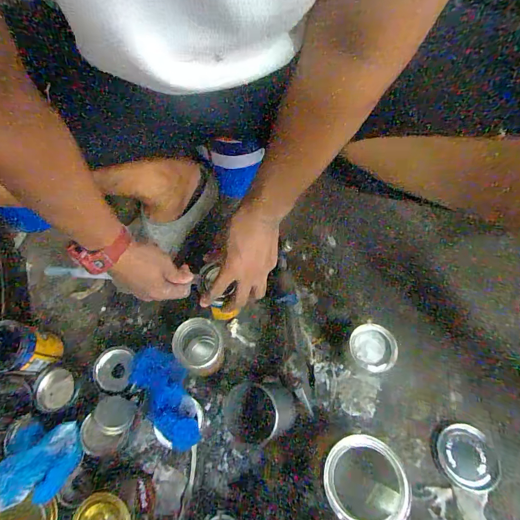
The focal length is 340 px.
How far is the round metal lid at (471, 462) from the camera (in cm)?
54.1
